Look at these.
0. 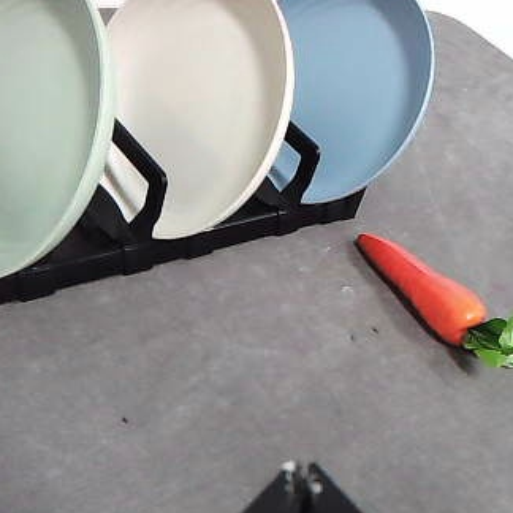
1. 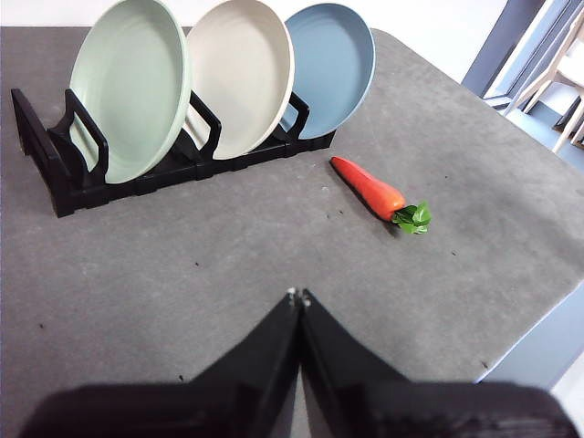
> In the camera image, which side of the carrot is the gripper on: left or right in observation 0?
left
